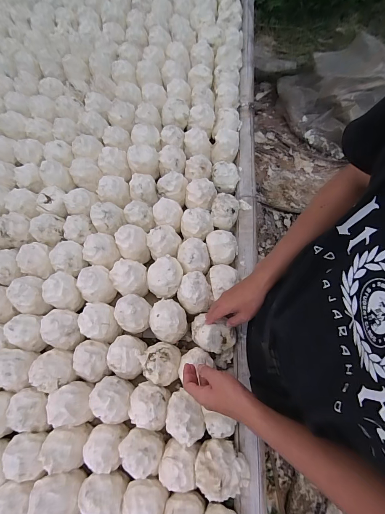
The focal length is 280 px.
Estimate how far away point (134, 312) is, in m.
0.626
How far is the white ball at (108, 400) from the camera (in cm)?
59.1
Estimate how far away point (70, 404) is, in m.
0.556
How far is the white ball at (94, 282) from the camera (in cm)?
69.7
